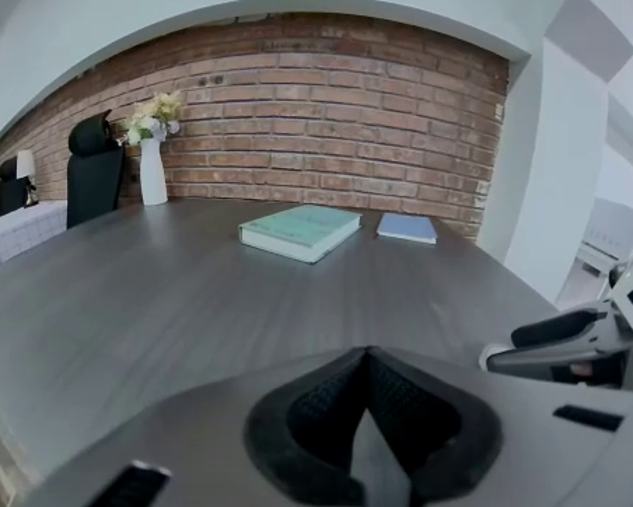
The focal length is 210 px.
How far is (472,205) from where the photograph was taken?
0.66 metres

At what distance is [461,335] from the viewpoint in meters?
0.19

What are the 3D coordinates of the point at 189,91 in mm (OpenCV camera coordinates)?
(-506, -591, 650)

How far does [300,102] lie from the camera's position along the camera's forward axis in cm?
62.5

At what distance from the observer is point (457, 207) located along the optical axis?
0.68 meters

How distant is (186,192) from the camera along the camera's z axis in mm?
808

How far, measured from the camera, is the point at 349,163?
26.87 inches

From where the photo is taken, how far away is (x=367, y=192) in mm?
712

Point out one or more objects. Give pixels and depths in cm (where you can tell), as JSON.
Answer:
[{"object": "blue booklet", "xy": [406, 226], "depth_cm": 53.1}, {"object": "teal book", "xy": [301, 228], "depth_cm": 40.5}, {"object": "black chair", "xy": [95, 175]}]

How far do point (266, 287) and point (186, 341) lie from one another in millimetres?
116

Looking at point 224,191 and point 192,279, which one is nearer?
point 192,279

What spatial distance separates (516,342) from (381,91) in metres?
0.76

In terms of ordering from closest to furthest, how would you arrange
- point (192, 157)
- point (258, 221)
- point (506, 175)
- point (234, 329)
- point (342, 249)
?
point (234, 329)
point (342, 249)
point (258, 221)
point (506, 175)
point (192, 157)

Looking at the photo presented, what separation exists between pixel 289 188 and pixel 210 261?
473mm

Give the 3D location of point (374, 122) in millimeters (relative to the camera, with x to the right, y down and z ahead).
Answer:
(178, -439, 615)

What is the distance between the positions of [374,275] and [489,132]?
75.4cm

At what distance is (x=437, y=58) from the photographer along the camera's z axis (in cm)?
48.0

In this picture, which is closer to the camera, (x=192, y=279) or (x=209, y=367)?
(x=209, y=367)
